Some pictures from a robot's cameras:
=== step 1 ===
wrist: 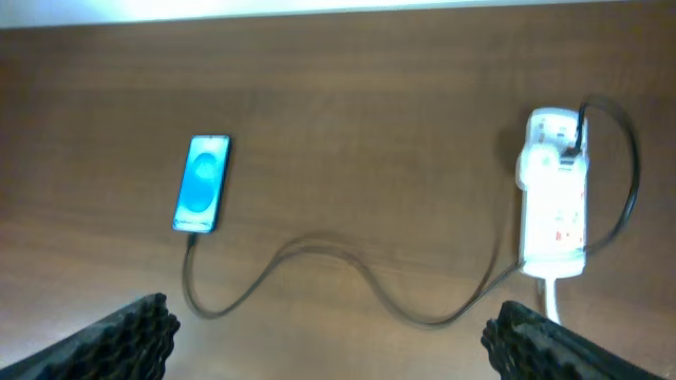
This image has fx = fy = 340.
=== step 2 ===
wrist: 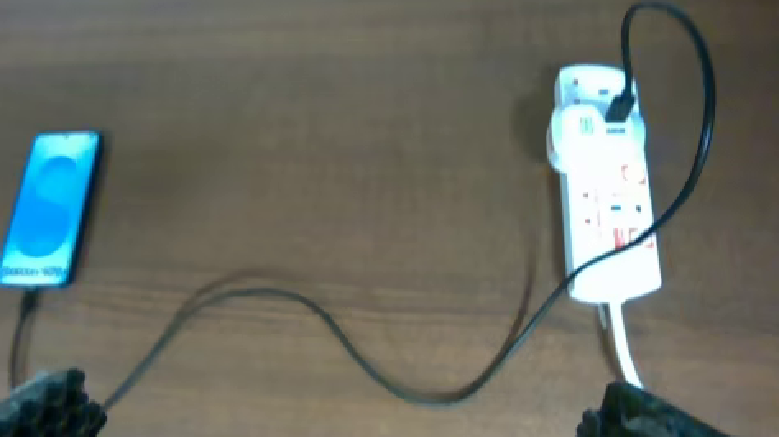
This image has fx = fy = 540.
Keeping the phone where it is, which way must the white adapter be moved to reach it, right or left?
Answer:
Left
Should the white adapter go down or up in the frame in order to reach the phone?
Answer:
Down
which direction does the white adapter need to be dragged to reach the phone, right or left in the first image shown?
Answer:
Left
